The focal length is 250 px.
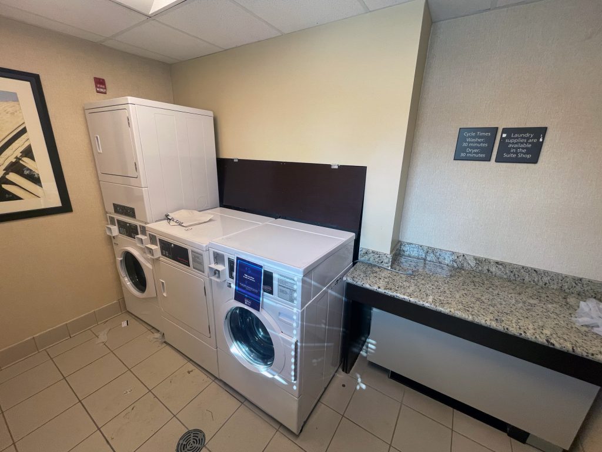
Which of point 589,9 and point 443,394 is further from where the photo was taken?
point 443,394

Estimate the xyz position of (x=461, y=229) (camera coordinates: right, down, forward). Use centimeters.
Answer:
(108, 2, 166)

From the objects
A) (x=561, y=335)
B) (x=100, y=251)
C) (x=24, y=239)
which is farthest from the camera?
(x=100, y=251)

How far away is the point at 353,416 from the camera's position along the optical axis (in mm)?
1519

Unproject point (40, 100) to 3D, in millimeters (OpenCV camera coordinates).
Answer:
(-1797, -865, 1700)

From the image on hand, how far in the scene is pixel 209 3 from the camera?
135 centimetres

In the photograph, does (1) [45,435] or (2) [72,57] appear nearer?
(1) [45,435]

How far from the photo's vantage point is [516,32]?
132 cm

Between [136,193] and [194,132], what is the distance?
26.5 inches

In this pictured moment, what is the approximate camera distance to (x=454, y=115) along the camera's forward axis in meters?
1.54

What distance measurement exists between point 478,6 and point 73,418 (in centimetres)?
326

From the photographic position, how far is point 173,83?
2.44m

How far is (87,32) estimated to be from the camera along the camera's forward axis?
5.64ft

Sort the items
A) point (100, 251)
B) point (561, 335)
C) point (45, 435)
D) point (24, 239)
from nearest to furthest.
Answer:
point (561, 335), point (45, 435), point (24, 239), point (100, 251)

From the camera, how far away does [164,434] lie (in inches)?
54.9

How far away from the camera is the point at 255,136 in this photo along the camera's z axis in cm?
207

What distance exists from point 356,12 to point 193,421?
257 cm

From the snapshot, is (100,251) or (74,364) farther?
(100,251)

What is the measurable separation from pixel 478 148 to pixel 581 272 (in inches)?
35.5

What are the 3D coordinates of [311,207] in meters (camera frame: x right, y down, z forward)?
(0.08, -0.14, 1.87)

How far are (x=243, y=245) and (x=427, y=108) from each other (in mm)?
1457

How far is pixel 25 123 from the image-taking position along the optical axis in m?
1.66

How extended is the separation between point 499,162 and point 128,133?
238cm
